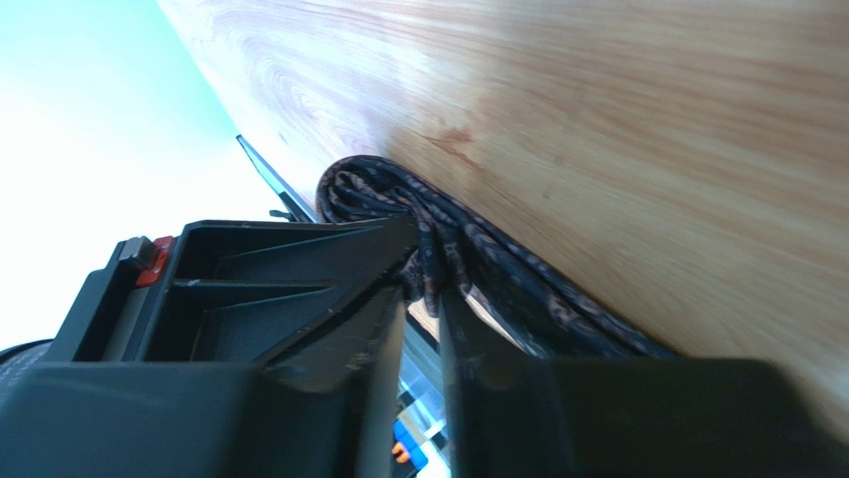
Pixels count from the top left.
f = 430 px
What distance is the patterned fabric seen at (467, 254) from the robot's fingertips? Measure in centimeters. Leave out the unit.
2.6
